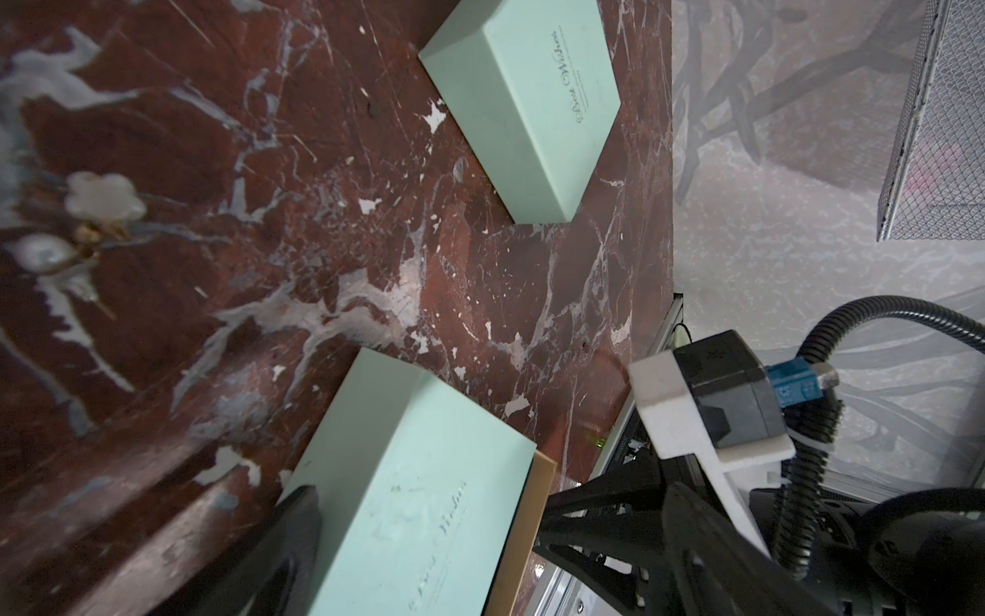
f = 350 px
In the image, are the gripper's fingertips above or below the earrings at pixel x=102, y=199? The gripper's fingertips appear below the earrings at pixel x=102, y=199 in the image.
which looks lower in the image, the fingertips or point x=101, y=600 Point x=101, y=600 is lower in the image.
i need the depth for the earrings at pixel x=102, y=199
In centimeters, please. Estimated at 7.6 centimeters.
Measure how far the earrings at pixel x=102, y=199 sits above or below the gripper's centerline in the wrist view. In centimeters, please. Around 7.3 centimeters up, I think.
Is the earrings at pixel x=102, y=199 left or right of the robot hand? Looks like left.
